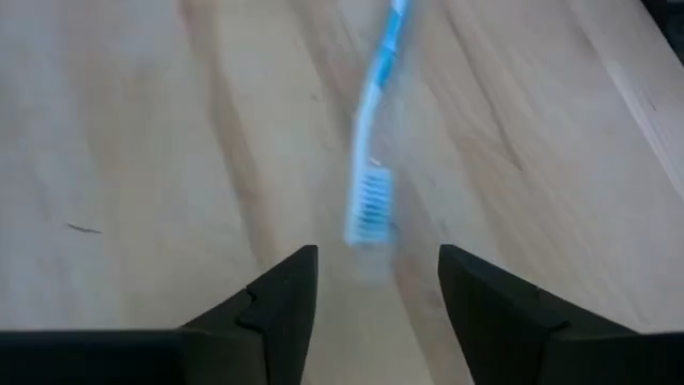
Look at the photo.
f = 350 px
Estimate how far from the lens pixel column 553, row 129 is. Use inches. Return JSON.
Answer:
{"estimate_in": 6.2}
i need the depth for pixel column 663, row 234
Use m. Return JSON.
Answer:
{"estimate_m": 0.150}
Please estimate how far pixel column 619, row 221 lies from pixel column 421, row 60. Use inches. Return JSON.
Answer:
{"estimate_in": 4.4}
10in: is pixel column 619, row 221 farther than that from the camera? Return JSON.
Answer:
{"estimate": false}
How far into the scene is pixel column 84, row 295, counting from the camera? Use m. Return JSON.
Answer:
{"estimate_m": 0.118}
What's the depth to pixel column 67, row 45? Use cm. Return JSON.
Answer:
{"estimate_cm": 14.0}
